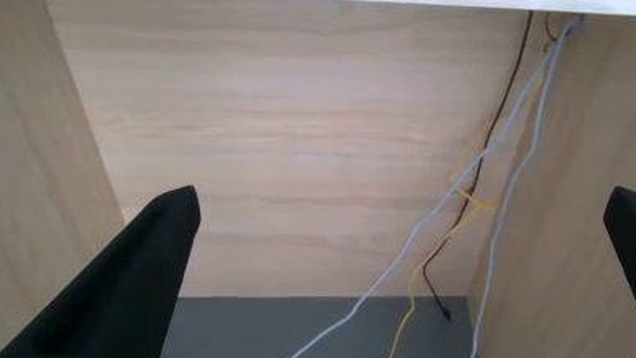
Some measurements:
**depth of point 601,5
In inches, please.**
10.4in

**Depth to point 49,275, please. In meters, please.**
0.794m

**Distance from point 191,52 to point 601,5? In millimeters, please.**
671mm

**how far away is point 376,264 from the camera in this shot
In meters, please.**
1.149m

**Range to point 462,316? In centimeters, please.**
116.9cm

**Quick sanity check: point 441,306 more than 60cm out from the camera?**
yes

